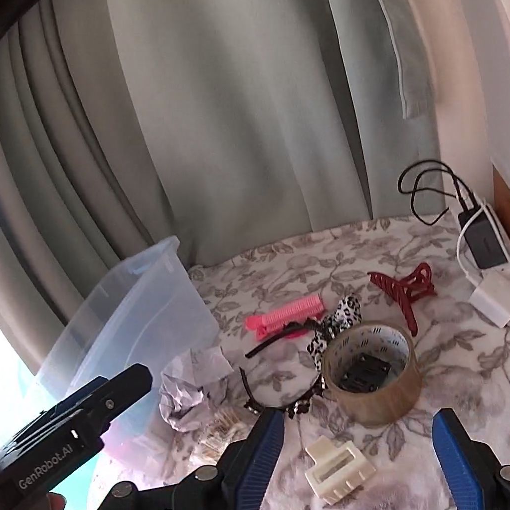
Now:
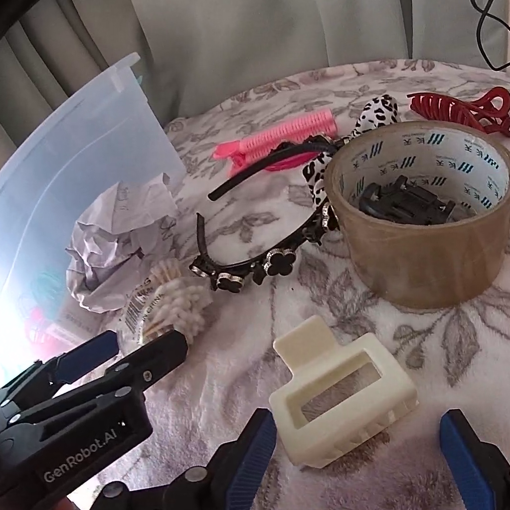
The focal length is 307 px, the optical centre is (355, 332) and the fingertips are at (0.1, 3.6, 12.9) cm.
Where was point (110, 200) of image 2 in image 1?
[188, 363]
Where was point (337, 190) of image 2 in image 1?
[327, 373]
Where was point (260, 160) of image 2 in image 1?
[277, 333]
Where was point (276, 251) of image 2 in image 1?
[300, 402]
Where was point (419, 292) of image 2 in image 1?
[373, 417]
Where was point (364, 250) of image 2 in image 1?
[344, 400]
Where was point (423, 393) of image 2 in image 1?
[378, 465]
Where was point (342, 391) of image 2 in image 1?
[338, 467]
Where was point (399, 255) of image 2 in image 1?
[360, 401]
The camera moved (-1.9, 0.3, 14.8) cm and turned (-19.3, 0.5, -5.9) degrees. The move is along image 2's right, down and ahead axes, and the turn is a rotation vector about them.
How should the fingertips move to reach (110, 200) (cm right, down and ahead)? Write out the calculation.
Match in image 1: (188, 363)
Lens distortion: too large to triangulate
Depth ≈ 14.3 cm
Right of the camera ≈ -16.5 cm
Down from the camera ≈ -8.9 cm
Offset = (right, down, depth) − fingertips = (-16.5, -8.9, 14.3) − (0.1, 3.6, 12.9) = (-16.6, -12.5, 1.4) cm
Would closing now pinch that exact spot? no
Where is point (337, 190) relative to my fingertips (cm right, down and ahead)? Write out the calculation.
Match in image 1: (327, 373)
Lens distortion: too large to triangulate
Depth ≈ 11.8 cm
Right of the camera ≈ -0.7 cm
Down from the camera ≈ -5.9 cm
Offset = (right, down, depth) − fingertips = (-0.7, -5.9, 11.8) − (0.1, 3.6, 12.9) = (-0.8, -9.5, -1.1) cm
Would closing now pinch that exact spot? no
